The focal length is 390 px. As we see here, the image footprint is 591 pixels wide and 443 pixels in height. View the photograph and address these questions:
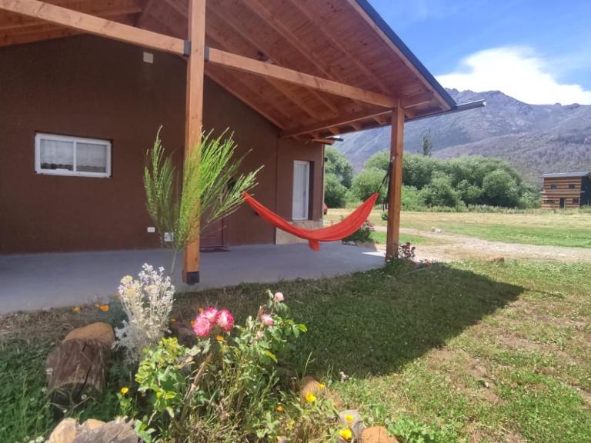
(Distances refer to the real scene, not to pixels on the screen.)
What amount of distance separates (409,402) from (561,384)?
43.3 inches

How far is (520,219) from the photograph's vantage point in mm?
21113

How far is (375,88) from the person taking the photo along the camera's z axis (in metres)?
5.35

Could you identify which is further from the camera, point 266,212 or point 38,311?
point 266,212

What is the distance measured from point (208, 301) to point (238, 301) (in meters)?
0.28

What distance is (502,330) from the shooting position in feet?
11.2

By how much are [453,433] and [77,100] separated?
19.3 ft

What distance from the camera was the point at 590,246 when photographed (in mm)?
9641

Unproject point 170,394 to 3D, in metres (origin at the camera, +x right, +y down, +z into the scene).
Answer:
(-0.48, 0.67, 1.47)

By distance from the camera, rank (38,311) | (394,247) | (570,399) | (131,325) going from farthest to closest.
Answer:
(394,247) > (38,311) > (570,399) > (131,325)

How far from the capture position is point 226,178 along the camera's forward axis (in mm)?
2793

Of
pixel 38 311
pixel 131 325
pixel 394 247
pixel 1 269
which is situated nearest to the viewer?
pixel 131 325

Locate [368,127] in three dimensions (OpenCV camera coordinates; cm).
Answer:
(122, -160, 656)

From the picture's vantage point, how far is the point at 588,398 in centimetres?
233

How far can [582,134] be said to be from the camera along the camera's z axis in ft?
229

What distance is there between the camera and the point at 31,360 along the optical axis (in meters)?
2.16

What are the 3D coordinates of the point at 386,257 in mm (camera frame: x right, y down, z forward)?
(1309, 515, 5601)

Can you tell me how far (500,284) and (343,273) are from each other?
1994 millimetres

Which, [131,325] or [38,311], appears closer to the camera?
[131,325]

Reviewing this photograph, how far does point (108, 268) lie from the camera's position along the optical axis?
14.9ft

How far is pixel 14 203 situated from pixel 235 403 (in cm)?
483

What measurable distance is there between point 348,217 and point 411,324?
225 cm

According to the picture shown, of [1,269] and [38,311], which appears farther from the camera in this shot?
[1,269]
